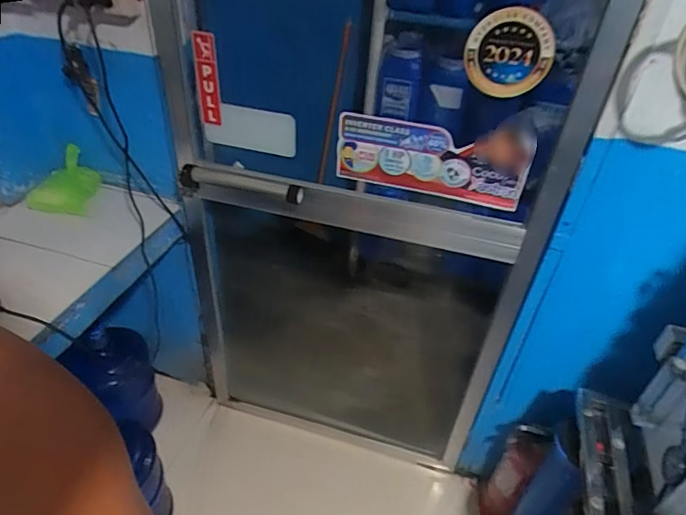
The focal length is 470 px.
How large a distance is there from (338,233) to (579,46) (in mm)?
1279

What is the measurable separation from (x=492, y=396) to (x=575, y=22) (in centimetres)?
105.3

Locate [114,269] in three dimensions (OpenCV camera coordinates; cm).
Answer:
(-52.0, 2.7, 106.9)

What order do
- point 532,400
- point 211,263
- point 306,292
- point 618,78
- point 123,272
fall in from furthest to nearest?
point 306,292
point 211,263
point 532,400
point 123,272
point 618,78

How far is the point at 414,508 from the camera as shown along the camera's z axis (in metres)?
1.61

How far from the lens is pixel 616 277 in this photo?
1017 mm

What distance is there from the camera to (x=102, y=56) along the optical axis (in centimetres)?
104.5

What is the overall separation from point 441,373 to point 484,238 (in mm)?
1130

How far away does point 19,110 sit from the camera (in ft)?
4.10

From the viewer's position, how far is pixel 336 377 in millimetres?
2016

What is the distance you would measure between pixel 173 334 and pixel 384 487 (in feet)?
3.03

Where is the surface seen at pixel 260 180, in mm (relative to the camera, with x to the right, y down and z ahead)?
(-191, -177, 1081)

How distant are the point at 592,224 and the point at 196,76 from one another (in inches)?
36.13

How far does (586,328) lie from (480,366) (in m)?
0.35

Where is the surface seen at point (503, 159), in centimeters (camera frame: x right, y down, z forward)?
(31.1, -19.0, 91.1)

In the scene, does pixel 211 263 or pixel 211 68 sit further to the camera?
pixel 211 263

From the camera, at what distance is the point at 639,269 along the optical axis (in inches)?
38.66

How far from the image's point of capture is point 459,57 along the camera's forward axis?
1.49 m

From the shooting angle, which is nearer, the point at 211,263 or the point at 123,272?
the point at 123,272

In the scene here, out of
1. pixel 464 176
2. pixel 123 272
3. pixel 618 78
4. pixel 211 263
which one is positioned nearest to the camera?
pixel 618 78

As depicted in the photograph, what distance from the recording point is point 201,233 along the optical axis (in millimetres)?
1400

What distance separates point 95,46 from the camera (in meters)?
1.04

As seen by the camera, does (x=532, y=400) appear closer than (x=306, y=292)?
Yes
